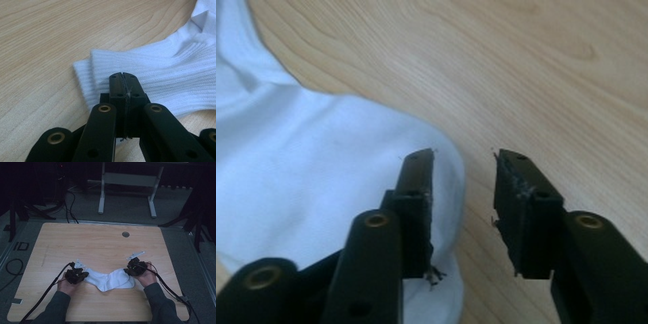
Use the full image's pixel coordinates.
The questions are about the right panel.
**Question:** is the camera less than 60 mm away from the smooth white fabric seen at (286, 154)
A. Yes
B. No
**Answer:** B. No

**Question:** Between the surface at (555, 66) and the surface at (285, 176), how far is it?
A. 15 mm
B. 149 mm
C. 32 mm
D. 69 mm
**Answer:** B. 149 mm

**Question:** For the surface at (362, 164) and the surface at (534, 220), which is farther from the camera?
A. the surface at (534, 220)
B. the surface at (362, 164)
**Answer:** B. the surface at (362, 164)

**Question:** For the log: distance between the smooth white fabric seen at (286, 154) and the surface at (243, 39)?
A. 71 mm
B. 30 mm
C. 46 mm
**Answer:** A. 71 mm

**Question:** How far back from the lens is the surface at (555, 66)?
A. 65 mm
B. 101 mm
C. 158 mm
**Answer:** C. 158 mm

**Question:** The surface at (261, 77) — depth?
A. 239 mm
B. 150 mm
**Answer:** B. 150 mm

